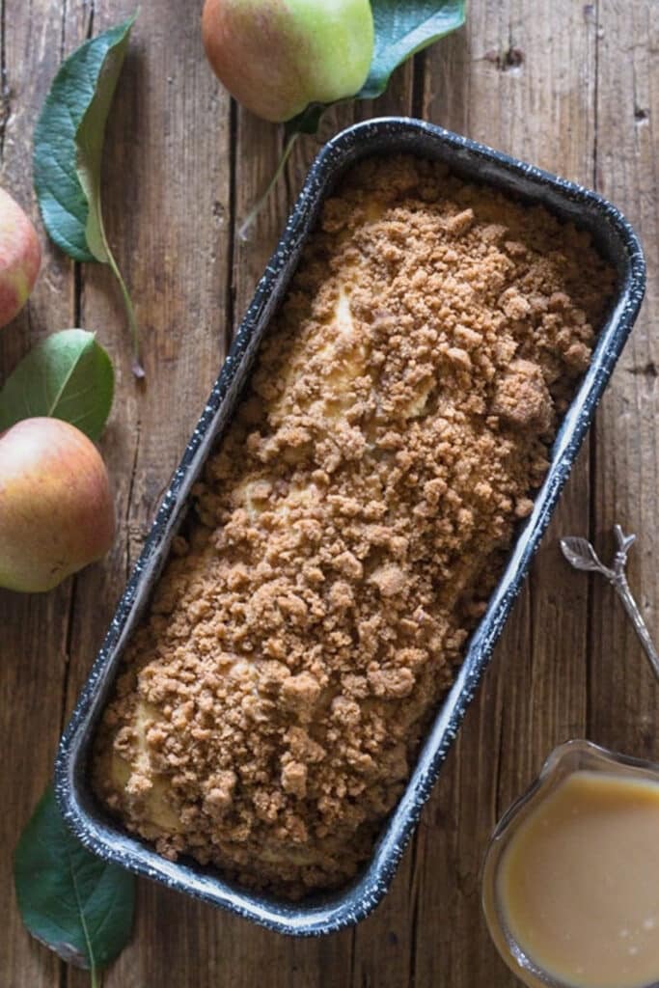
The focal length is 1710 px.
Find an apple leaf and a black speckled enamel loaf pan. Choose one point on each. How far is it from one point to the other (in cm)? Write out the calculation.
Apple leaf: at (80, 154), depth ≈ 65.5 cm
Black speckled enamel loaf pan: at (210, 432), depth ≈ 60.1 cm
Difference in the image plane ≈ 12.1 cm
Depth difference = 65.5 − 60.1 = 5.4 cm
Total distance = √(difference in the image plane² + depth difference²) = √(12.1² + 5.4²) = 13.3 cm
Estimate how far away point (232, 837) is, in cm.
59.5
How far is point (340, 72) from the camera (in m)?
0.622
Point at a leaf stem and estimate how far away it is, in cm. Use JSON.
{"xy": [129, 316], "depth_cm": 66.5}
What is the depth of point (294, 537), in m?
0.594
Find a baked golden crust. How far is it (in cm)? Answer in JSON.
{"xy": [351, 528], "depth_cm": 59.4}
